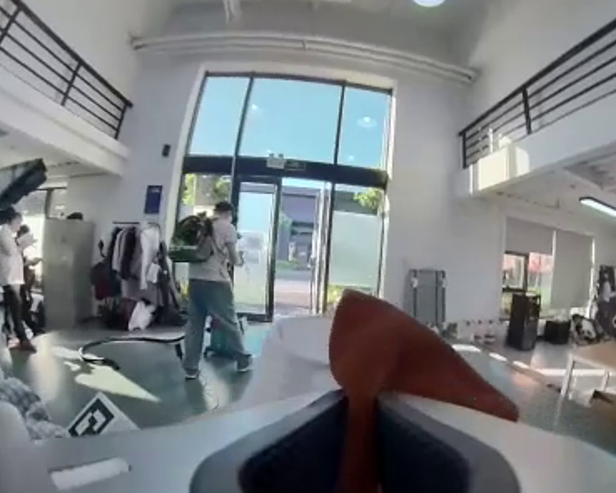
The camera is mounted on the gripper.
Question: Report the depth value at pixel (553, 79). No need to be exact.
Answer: 1.7 meters

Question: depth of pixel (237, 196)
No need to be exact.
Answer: 4.1 meters

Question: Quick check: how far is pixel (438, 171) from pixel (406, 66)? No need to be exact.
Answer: 2.0 meters

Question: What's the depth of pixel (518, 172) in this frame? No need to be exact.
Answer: 2.2 meters

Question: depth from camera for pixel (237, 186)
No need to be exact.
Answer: 4.1 meters

